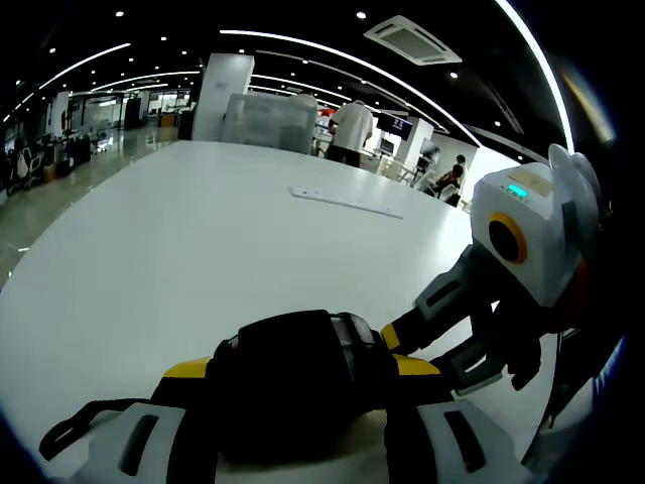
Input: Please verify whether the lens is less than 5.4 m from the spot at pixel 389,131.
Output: yep
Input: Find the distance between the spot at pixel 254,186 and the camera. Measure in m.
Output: 0.41 m
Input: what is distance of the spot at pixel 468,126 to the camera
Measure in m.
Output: 3.75 m
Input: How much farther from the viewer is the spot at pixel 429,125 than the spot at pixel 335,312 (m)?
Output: 4.66 m
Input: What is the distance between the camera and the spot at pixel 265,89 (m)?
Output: 4.75 m
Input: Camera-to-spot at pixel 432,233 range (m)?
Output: 0.50 m
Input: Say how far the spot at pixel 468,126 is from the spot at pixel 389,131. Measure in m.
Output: 3.06 m
